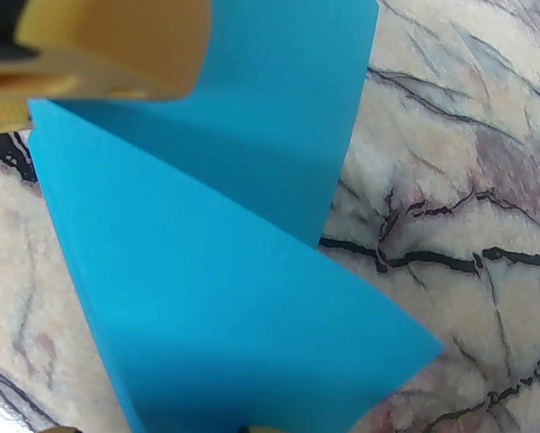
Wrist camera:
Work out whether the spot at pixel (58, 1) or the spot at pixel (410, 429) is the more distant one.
the spot at pixel (410, 429)
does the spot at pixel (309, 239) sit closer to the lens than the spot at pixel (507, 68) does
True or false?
true
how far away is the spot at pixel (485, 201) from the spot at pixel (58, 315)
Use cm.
14.9 cm
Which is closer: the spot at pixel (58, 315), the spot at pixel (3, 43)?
the spot at pixel (3, 43)
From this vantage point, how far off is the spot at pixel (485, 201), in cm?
15.0 cm
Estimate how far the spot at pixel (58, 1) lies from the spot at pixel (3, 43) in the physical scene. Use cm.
0.6 cm
